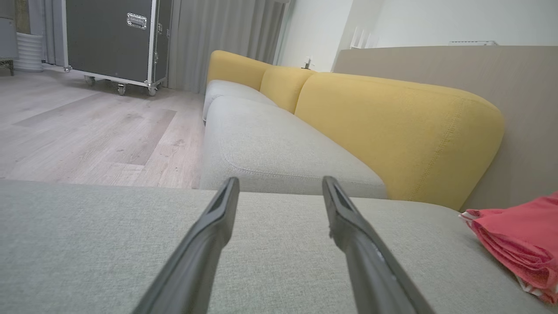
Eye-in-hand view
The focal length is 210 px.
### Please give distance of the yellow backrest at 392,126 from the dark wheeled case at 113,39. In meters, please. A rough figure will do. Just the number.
2.40

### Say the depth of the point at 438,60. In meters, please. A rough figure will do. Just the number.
0.95

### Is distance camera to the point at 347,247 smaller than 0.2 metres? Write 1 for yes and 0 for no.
1

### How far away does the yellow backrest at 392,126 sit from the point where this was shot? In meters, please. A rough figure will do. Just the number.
0.77

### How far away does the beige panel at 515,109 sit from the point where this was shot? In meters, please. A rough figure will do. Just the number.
0.68

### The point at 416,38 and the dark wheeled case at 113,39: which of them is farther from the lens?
dark wheeled case at 113,39

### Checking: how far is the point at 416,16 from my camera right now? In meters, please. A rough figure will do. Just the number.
1.37

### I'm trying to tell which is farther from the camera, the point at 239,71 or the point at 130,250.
point at 239,71

